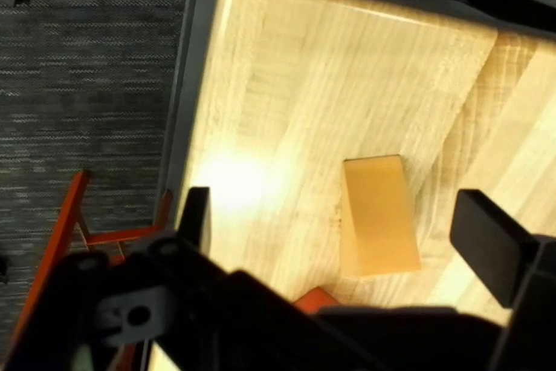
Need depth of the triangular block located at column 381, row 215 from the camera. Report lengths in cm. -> 27.8 cm
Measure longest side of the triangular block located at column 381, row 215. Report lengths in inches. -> 2.9 in
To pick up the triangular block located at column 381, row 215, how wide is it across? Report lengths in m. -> 0.047 m
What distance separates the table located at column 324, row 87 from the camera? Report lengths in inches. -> 10.4 in
